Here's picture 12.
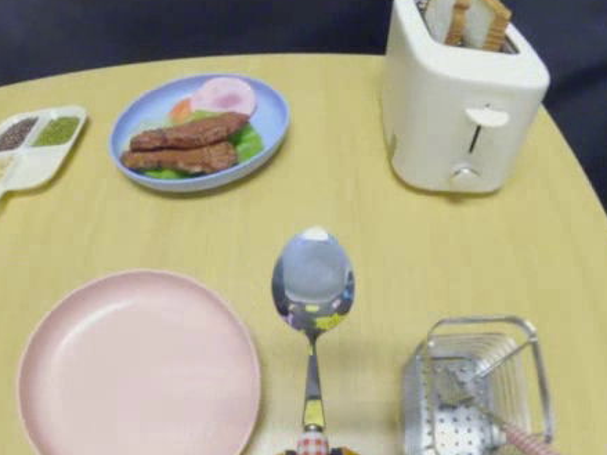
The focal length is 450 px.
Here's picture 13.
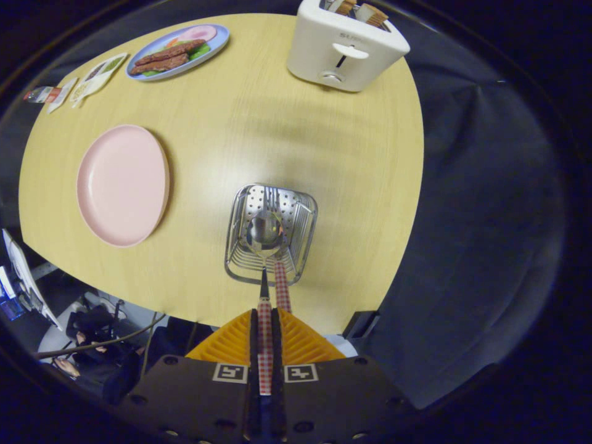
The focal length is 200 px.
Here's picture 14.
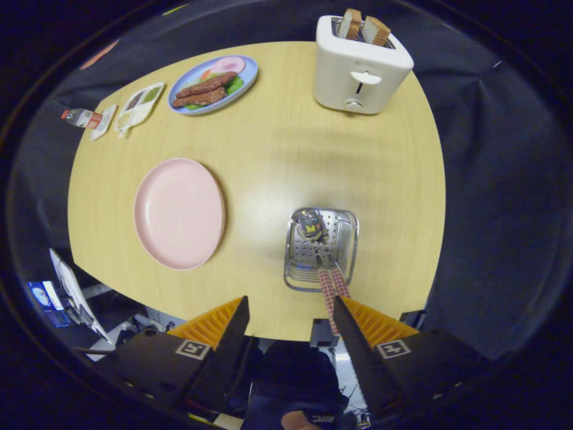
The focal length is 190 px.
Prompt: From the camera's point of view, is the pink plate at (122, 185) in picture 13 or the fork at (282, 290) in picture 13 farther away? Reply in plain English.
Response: It would be the pink plate.

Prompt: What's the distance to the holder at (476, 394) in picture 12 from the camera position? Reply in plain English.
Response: Depth: 29.8 cm.

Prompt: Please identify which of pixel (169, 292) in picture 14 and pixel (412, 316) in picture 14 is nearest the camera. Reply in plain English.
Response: That's pixel (412, 316) in picture 14.

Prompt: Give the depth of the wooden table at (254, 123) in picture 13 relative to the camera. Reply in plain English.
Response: I'd say 24.1 cm.

